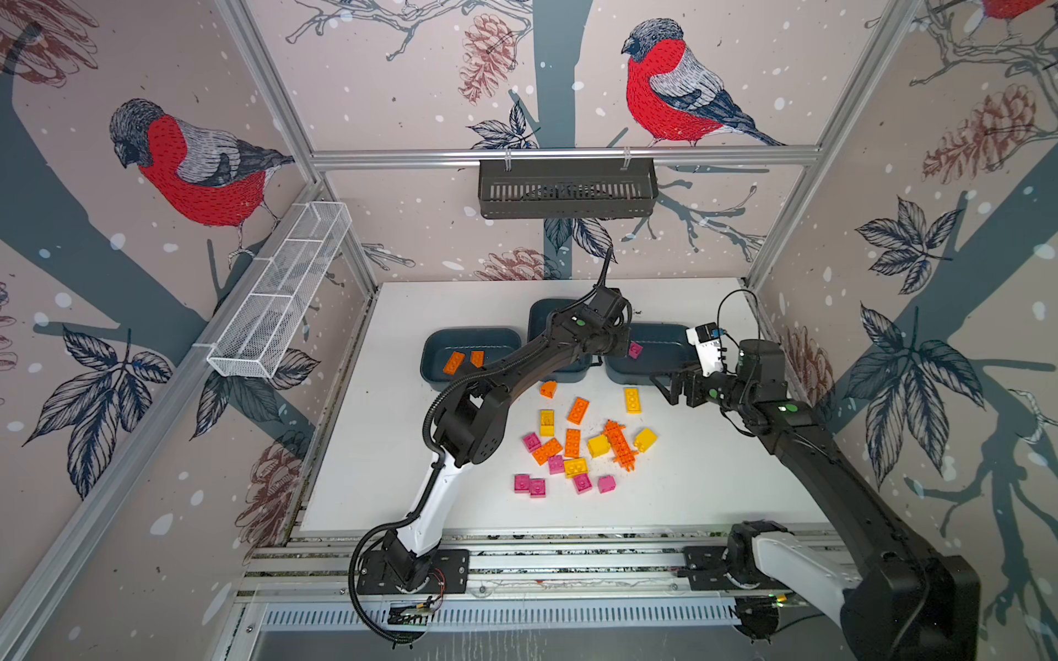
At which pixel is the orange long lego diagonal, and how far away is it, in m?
(552, 447), 0.897 m
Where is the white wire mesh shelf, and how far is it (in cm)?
(252, 343), 71.3 cm
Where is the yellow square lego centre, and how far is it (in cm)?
(598, 446), 88.4 cm
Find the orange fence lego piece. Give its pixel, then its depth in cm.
(625, 454), 88.1 cm
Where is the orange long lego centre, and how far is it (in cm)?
(572, 434), 92.2 cm
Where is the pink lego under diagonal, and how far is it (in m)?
(556, 462), 0.872 m
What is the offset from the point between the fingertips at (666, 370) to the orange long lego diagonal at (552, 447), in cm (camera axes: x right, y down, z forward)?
-23.1, 18.2, 8.0
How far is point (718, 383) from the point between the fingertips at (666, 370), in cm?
13.0
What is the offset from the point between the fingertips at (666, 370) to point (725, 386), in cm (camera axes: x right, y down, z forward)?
6.1, 1.0, -13.2
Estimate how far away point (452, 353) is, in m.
1.064
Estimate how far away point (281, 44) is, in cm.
79.7
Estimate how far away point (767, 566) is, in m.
0.614
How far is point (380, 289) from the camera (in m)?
1.268
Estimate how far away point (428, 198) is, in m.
1.077
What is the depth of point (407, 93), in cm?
88.4
